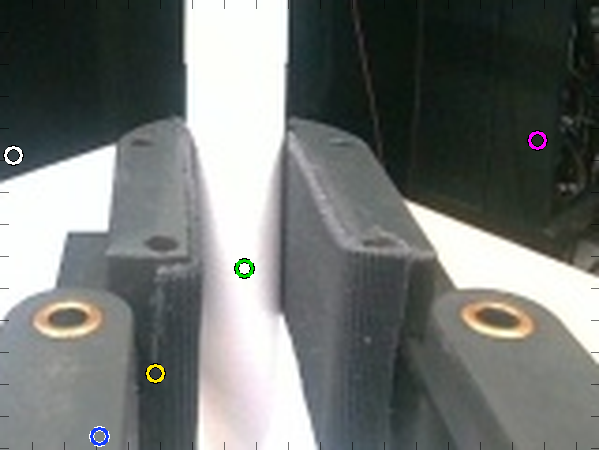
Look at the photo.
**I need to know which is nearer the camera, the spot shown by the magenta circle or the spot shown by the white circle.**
the spot shown by the white circle

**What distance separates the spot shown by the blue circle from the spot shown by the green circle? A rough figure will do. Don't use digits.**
forty-nine millimetres

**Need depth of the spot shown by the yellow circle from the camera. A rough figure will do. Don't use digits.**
seventy-seven millimetres

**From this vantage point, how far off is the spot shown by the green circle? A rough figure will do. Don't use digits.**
one hundred four millimetres

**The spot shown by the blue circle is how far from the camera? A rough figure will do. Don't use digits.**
fifty-seven millimetres

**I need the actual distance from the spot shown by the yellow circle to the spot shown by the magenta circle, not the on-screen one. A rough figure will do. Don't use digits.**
one thousand seven hundred twenty-eight millimetres

